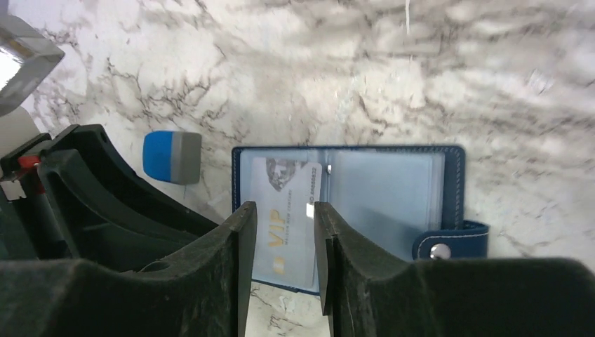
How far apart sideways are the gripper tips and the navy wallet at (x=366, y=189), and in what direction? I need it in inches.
I'd say 1.9 inches to the right.

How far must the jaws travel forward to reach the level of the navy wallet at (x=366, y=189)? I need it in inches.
About 1.0 inches.

